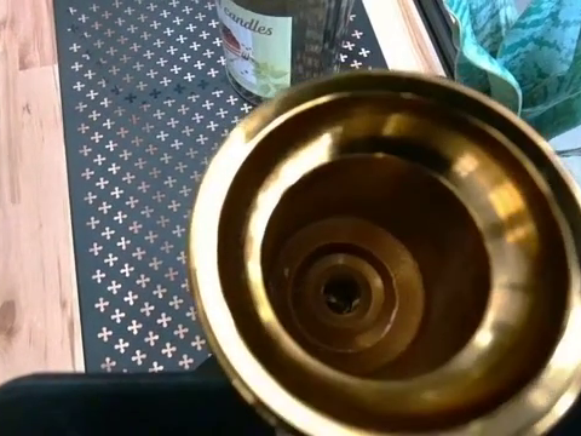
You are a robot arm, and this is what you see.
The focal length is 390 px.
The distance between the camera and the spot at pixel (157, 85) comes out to 25.6 cm.
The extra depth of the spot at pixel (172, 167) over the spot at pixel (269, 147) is 16.7 cm.
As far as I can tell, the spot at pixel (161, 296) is 21.6 cm from the camera.
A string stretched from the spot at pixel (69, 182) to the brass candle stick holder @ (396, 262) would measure 21.1 cm.
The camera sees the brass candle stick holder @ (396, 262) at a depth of 9.9 cm.
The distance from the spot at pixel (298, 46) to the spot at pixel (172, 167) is 10.3 cm.
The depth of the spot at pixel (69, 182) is 23.2 cm.
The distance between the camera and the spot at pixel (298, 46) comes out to 20.1 cm.
